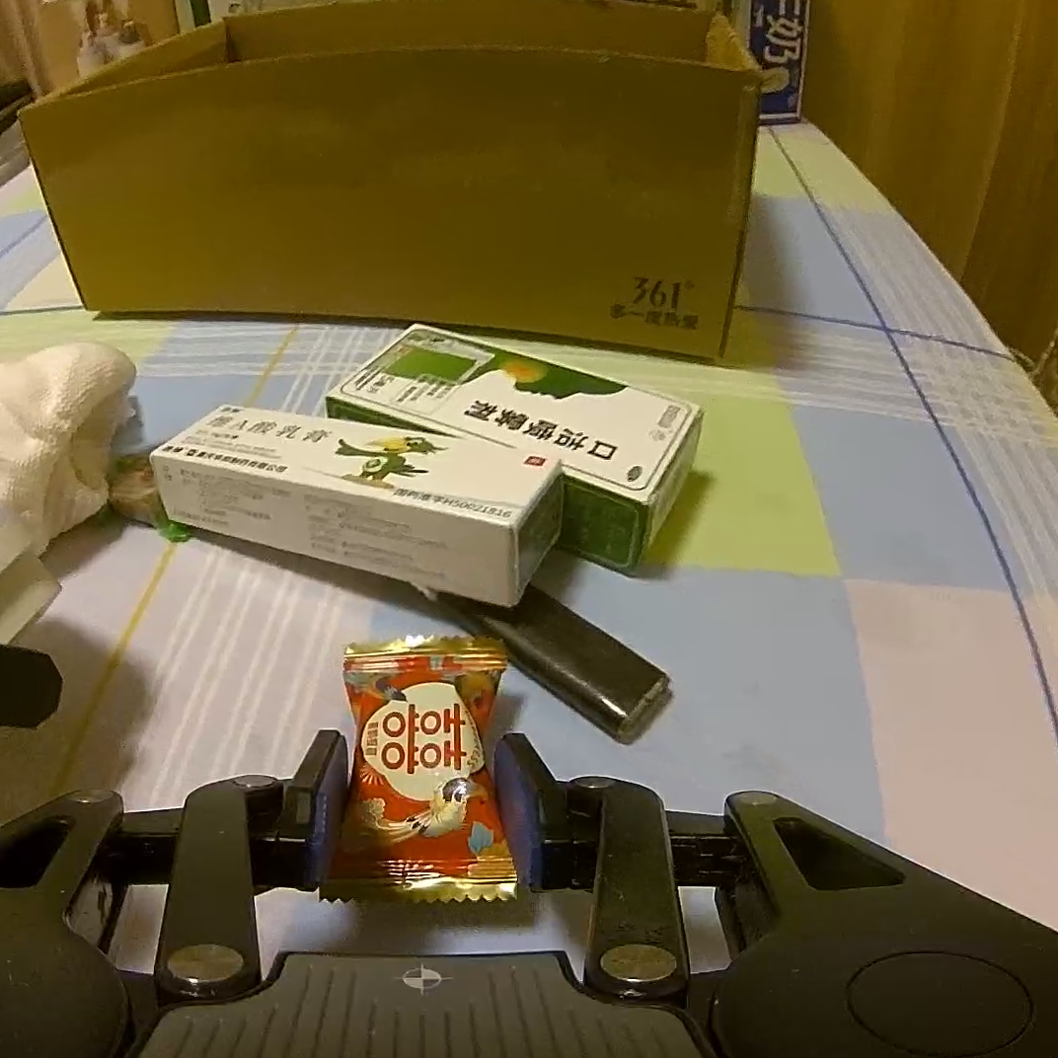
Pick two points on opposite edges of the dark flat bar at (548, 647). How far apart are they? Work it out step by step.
Real size ≈ 2.2 cm
Edge pixels: (528, 677), (573, 611)
Apparent size = sqrt((573 - 528)^2 + (677 - 611)^2) = 80 px
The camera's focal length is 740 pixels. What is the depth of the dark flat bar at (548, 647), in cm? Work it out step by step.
Distance from the camera = focal length * real size / apparent size = 740 * 2.2 / 80 = 20.4 cm
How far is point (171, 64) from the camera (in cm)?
36.1
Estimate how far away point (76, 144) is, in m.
0.282
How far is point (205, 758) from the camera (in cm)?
18.8
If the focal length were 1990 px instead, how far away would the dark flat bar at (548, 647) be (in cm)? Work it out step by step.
Distance from the camera = focal length * real size / apparent size = 1990 * 2.2 / 80 = 54.7 cm
